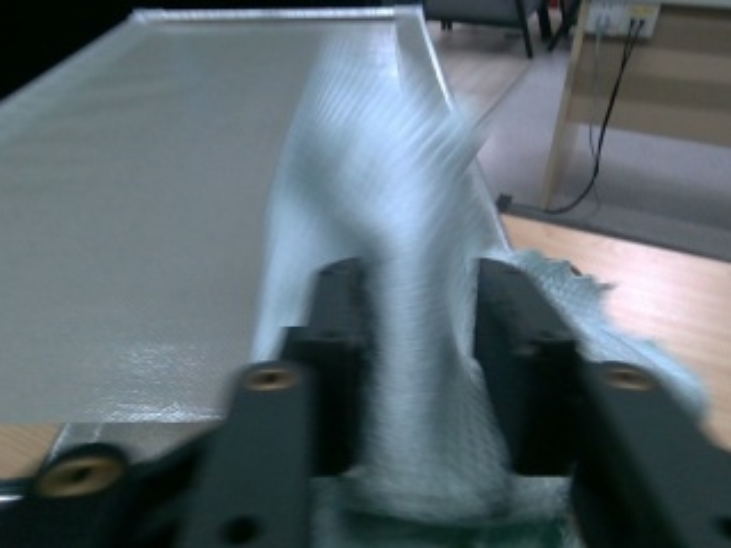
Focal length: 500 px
Guess how far the point at [716, 163] is from the lens. No need to be exact.
Answer: 1979mm
How far away does the point at [725, 65] sit from the point where this was shot? No need to be exact.
Answer: 1269mm
Camera distance of the point at [613, 508]? No need to be exact.
Answer: 60mm
Given the point at [547, 99] and the point at [272, 501], return the one farther from the camera.
Answer: the point at [547, 99]
does the point at [567, 428] sit closer to the lens than the point at [87, 263] does
Answer: yes
From the point at [613, 508], how far is the point at [547, 99]? No need to be exact.
Answer: 2859mm
How far does the point at [272, 501] sit from the point at [716, 163]? No need to be exact.
Answer: 2458mm
How much is the distance from the point at [87, 263] to the point at [725, 65]? No need to be exact.
Answer: 1590mm
